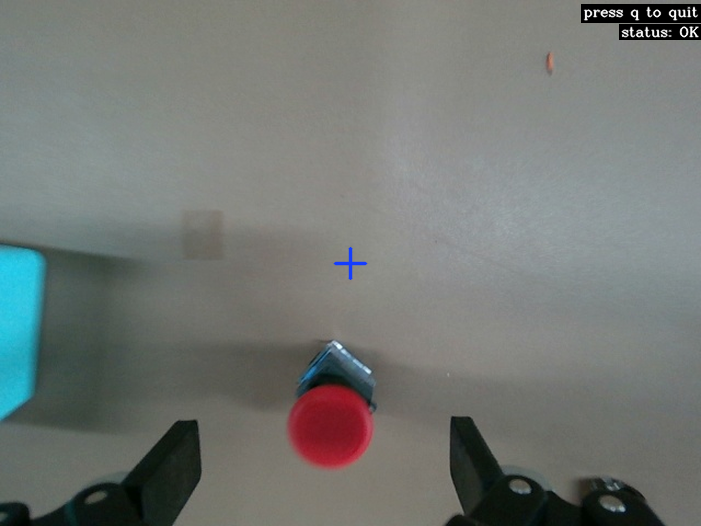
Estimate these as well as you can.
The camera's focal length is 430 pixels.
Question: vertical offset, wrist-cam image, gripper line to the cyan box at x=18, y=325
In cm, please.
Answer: 2.4 up

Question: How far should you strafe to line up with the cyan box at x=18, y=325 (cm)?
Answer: 17.4 to the left

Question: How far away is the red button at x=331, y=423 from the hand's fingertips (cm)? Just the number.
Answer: 2.6

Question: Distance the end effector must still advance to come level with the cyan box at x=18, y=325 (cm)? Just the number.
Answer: 6.9

